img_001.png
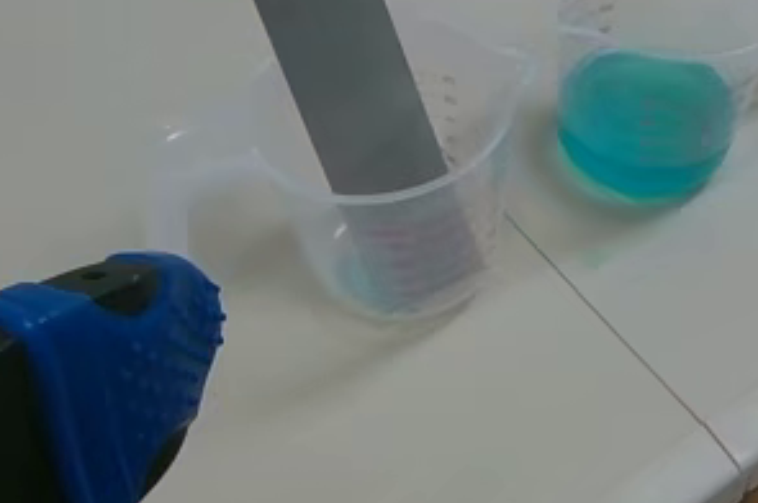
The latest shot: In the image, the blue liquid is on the right.
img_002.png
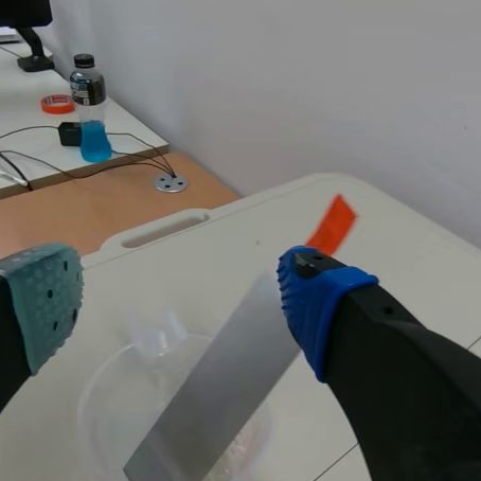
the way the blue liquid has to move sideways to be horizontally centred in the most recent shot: right.
